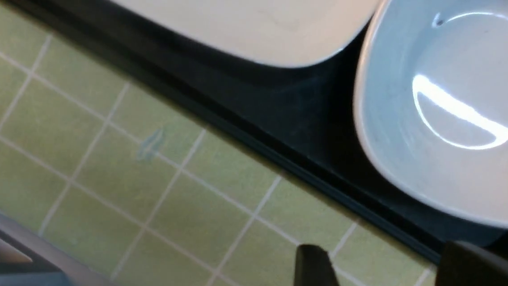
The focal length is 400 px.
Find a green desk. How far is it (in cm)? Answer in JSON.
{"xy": [117, 179], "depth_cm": 22.5}
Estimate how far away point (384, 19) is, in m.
0.176
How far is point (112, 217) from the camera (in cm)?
22.6
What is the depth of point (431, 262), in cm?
21.3
